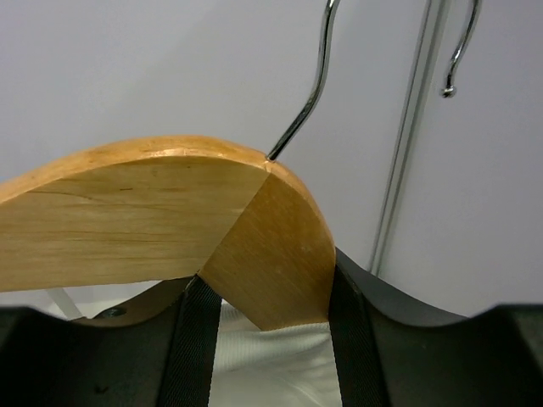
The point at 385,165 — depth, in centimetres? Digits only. 74.9
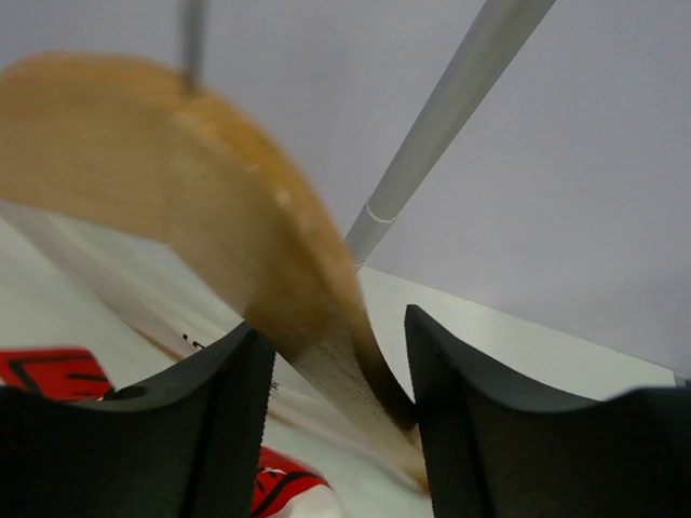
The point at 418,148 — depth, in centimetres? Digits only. 20.6
